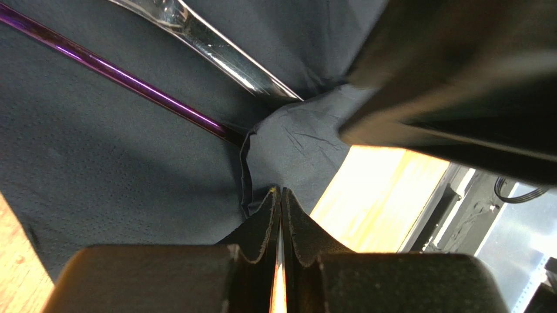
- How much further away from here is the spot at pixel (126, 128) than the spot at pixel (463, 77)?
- 5.7 cm.
